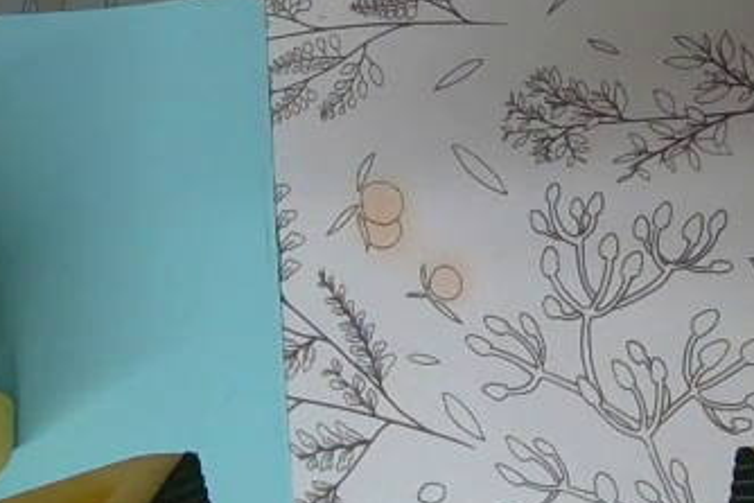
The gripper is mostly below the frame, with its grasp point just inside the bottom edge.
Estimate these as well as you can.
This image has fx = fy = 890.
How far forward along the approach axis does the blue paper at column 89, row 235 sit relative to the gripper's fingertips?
101 mm
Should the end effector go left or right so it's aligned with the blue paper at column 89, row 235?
left
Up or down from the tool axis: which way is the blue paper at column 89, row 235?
down
